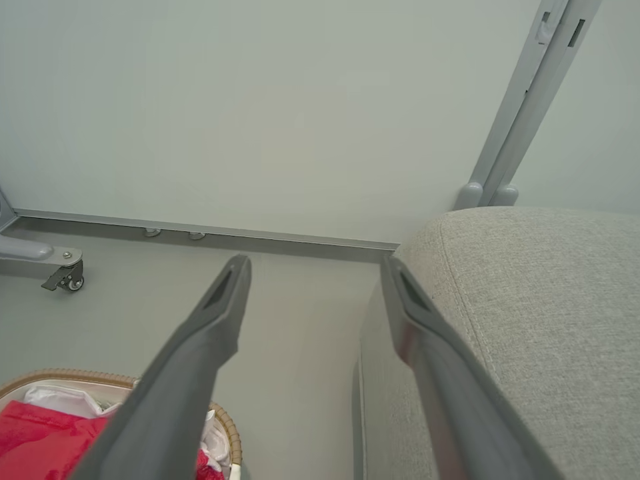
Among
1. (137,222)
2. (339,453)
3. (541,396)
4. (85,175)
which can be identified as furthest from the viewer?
(137,222)

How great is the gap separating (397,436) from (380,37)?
498 millimetres

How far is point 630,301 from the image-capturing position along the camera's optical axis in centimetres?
23.4

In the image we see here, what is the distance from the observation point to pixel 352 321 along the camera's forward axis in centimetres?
63.6

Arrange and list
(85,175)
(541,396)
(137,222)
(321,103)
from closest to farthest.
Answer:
(541,396) < (321,103) < (85,175) < (137,222)

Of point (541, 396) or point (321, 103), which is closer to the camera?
point (541, 396)

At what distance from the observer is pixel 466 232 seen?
1.051 ft

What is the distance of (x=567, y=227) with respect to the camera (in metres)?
0.31

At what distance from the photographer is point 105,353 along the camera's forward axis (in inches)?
21.09

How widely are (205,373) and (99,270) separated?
75.0 centimetres

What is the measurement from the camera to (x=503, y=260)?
279 millimetres

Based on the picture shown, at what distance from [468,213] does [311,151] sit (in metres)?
0.32

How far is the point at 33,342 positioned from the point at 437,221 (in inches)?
27.02

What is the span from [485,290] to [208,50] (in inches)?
19.55

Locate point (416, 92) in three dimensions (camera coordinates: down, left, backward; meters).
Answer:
(-0.233, -0.152, -0.519)

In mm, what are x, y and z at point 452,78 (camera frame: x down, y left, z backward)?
(-249, -204, -505)

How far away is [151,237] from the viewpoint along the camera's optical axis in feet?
2.52

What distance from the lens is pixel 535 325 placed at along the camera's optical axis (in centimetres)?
22.7

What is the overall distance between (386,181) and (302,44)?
0.27m

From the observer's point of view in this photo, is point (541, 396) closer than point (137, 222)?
Yes

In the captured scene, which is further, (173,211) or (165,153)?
(173,211)

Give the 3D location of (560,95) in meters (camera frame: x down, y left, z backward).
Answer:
(-0.227, -0.378, -0.517)

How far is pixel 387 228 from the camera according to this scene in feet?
2.26
